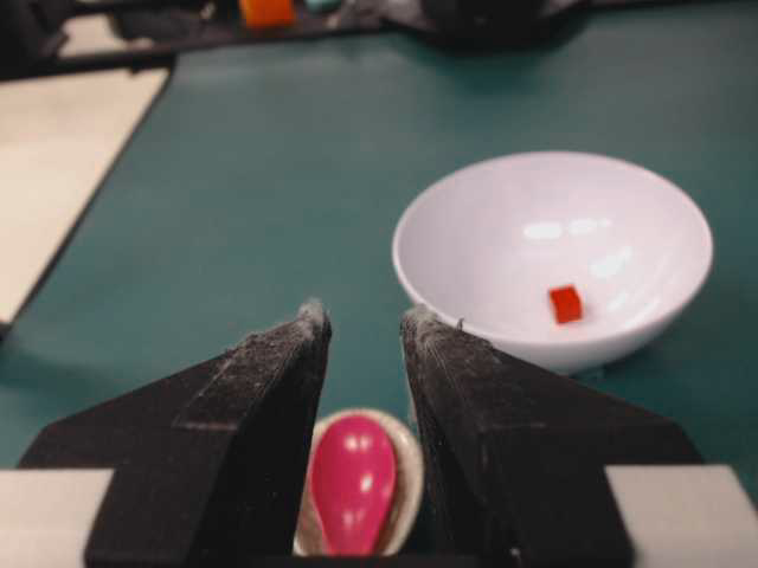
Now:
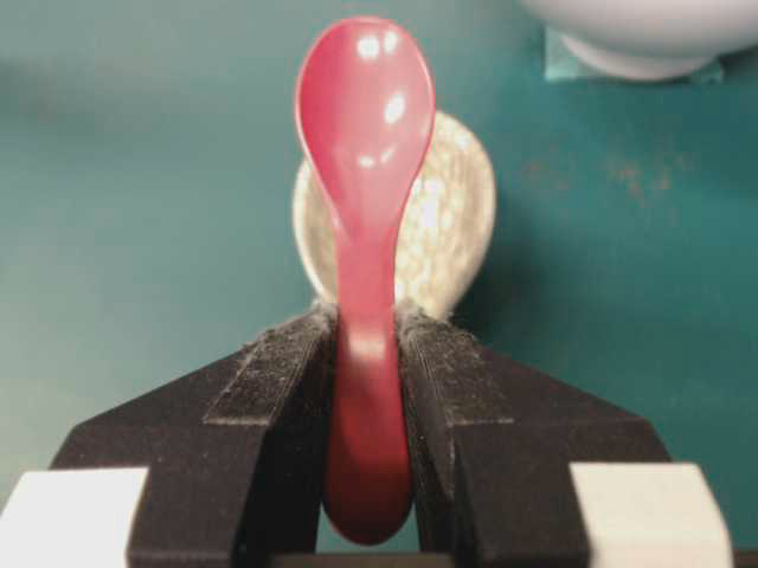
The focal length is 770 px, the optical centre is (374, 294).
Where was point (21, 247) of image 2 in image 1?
hidden
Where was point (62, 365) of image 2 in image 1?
out of view
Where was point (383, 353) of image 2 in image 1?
out of view
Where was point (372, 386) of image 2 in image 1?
out of view
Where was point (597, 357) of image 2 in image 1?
out of view
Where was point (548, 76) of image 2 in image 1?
hidden
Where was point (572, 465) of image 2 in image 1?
on the gripper
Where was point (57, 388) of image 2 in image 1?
out of view
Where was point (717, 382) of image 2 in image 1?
out of view
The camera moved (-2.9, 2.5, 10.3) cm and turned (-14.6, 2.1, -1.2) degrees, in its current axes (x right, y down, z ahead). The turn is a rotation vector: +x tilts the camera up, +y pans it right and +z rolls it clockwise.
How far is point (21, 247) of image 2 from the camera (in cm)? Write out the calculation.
Same point in image 1: hidden, so can't triangulate
Depth by eye ≈ 28.5 cm
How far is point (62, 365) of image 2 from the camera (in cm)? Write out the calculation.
Same point in image 1: out of view, so can't triangulate
Depth by eye ≈ 25.4 cm
